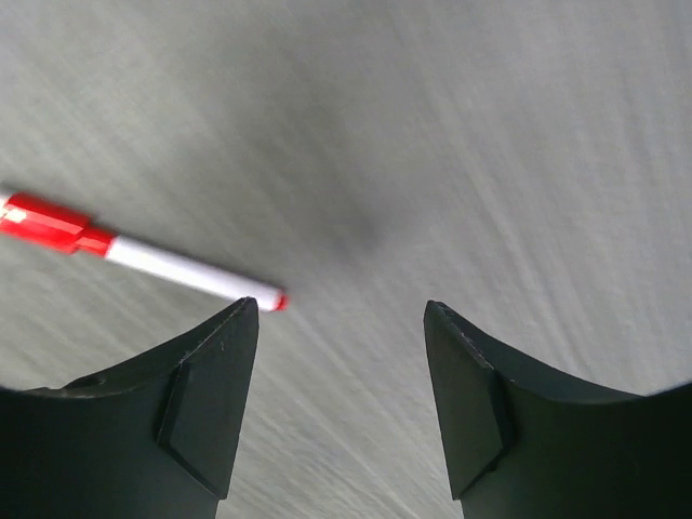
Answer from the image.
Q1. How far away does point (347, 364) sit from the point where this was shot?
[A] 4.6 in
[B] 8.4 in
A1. B

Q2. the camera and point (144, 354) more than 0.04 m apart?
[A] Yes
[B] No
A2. A

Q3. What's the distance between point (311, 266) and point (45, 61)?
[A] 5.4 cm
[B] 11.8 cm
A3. B

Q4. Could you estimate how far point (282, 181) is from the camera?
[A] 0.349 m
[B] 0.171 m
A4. B

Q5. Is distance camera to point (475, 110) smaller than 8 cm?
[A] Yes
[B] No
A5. B

